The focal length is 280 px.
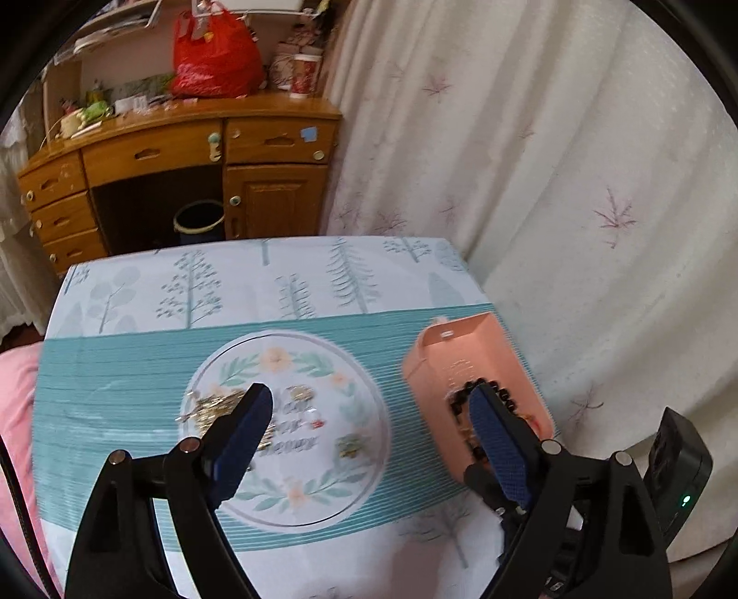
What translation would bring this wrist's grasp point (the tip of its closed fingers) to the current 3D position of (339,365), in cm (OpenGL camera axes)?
(-3.0, -2.1, -16.3)

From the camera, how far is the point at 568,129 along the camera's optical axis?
0.271 metres

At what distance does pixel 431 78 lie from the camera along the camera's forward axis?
0.399 meters

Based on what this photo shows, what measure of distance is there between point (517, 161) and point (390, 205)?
1.072ft

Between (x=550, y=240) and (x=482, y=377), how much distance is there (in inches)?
7.71

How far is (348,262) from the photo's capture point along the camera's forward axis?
39.2 centimetres

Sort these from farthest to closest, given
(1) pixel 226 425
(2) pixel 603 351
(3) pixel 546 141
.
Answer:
(3) pixel 546 141 > (2) pixel 603 351 > (1) pixel 226 425

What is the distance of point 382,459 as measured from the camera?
0.243 meters

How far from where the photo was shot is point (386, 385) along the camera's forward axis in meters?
0.293

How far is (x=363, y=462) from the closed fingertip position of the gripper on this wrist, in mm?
149

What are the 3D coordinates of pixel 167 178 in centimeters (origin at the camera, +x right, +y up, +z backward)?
(-82.5, 55.4, -85.4)

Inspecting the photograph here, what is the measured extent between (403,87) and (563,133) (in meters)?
0.319

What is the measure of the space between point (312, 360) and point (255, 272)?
0.142 meters

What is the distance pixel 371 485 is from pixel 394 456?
0.124 ft

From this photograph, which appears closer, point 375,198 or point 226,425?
point 226,425

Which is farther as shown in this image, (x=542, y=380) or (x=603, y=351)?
(x=542, y=380)

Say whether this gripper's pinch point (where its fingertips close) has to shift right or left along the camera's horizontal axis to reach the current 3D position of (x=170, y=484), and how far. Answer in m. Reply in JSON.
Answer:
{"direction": "left", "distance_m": 0.053}

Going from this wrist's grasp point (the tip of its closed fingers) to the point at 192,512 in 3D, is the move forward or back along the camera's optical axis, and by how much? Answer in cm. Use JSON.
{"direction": "back", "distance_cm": 8.5}

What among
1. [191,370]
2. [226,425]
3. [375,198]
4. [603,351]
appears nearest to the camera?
[226,425]

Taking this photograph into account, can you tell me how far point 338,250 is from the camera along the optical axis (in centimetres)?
40.1

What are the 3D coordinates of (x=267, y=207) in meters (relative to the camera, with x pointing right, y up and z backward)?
(-0.337, 0.355, -0.867)

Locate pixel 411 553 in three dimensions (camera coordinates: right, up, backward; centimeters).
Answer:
(4.0, -22.1, -18.7)

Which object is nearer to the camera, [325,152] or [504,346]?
[504,346]

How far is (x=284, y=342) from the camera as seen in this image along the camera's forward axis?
29.3 cm

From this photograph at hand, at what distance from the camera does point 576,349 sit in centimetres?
31.2

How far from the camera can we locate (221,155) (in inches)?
26.04

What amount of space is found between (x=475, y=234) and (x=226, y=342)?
17.39 inches
